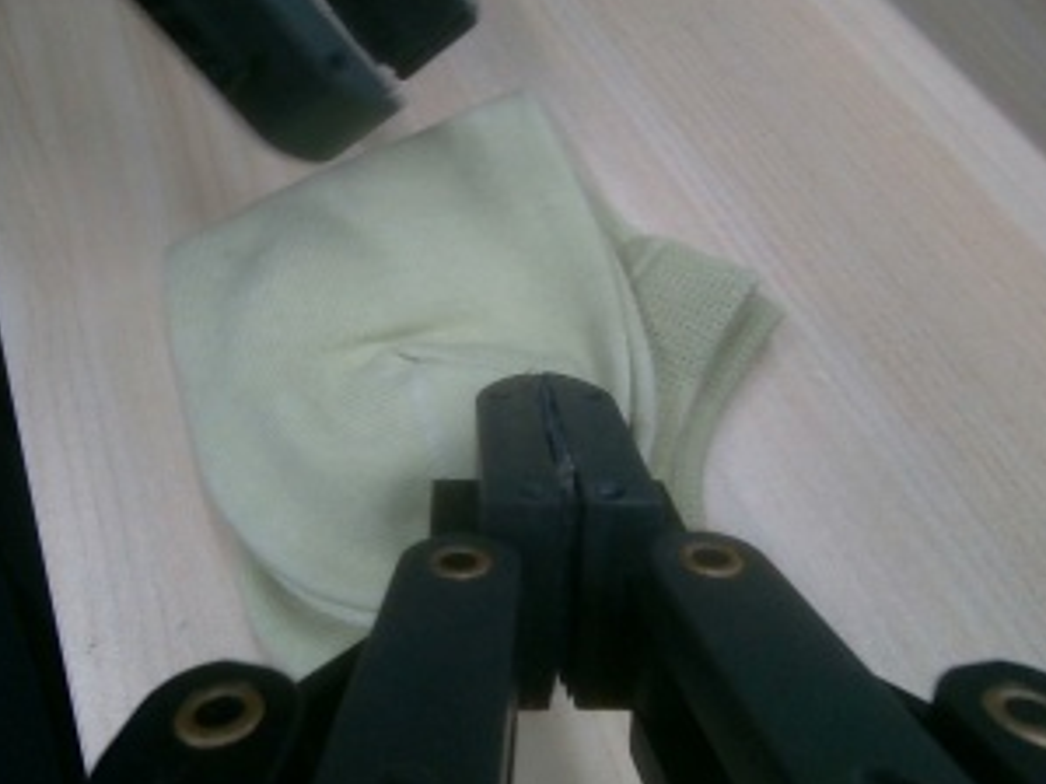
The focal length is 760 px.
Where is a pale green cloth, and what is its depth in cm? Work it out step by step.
Location: (428, 274)
Edges: (200, 463), (722, 262)
Size in pixels = sqrt((722 - 200)**2 + (463 - 262)**2) = 559 px
Actual size ~ 10.6 cm
Depth = focal length * actual size / size in pixels = 760 * 10.6 / 559 = 14.4 cm
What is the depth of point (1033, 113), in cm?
15.6
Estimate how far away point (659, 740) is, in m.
0.066
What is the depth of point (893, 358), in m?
0.138
